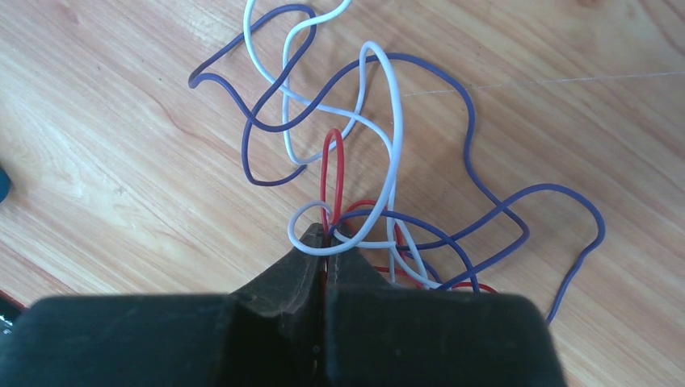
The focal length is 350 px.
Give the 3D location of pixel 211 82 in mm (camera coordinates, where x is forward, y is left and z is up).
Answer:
(135, 50, 43)

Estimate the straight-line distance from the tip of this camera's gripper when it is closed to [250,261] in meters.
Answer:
0.052

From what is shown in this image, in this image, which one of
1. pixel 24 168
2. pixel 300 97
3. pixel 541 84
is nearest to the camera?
pixel 541 84

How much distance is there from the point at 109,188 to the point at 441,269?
17.2 cm

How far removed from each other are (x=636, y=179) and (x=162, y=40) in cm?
17.3

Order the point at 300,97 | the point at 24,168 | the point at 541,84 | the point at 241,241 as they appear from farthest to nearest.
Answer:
the point at 24,168, the point at 241,241, the point at 300,97, the point at 541,84

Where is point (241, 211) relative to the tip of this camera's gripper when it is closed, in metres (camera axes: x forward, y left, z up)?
(0.014, 0.040, 0.009)

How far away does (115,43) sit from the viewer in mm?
140

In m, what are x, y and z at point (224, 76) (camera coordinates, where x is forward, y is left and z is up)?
(0.133, 0.044, 0.044)

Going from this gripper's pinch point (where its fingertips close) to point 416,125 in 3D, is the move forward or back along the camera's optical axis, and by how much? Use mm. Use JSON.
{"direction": "back", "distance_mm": 29}

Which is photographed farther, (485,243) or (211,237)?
(211,237)

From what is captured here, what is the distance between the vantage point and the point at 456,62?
10.7cm

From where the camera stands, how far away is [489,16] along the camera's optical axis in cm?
9.9

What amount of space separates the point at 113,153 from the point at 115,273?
0.092 meters

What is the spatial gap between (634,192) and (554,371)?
0.367 ft

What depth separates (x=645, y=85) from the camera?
0.096m

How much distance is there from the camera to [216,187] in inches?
6.30

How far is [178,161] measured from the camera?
159 mm

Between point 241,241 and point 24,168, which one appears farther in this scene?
point 24,168

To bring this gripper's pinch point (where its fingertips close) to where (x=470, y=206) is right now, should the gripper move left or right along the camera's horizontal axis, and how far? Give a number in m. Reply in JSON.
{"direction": "right", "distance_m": 0.055}

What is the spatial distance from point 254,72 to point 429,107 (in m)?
0.065

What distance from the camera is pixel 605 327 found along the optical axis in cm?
13.6

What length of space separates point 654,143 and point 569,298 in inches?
2.57

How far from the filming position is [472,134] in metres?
0.115

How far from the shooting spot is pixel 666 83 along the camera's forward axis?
0.095 m

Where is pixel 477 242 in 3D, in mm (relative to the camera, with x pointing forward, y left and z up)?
(134, -54, -20)

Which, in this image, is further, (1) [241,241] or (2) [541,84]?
(1) [241,241]
